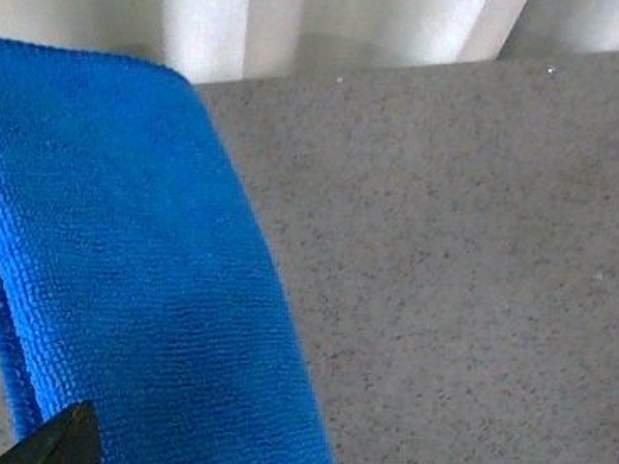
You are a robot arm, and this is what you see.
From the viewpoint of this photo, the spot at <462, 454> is 0.337m away.
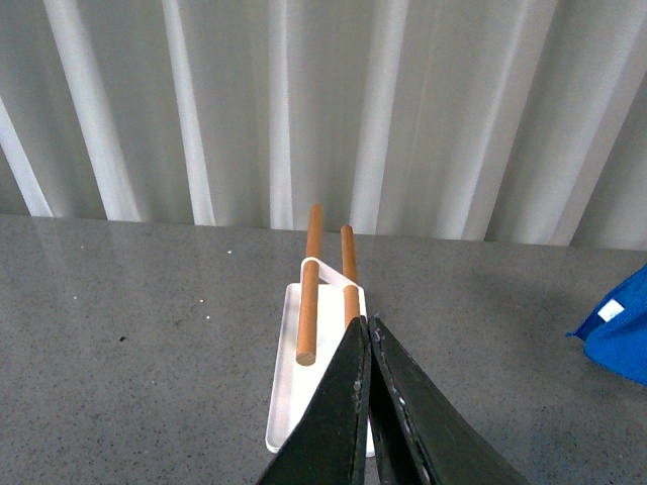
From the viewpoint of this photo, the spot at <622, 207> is 0.713m away.
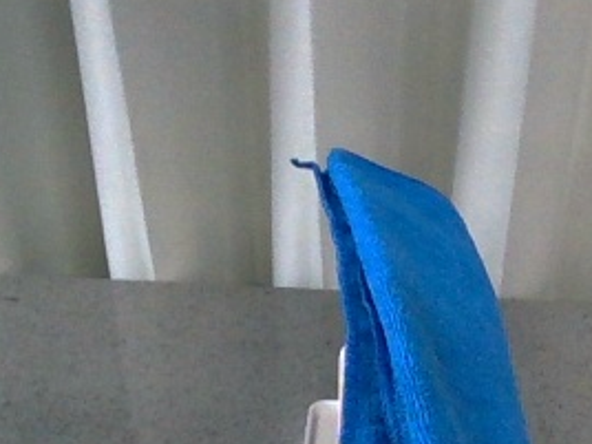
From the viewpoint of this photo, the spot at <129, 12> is 0.646m away.
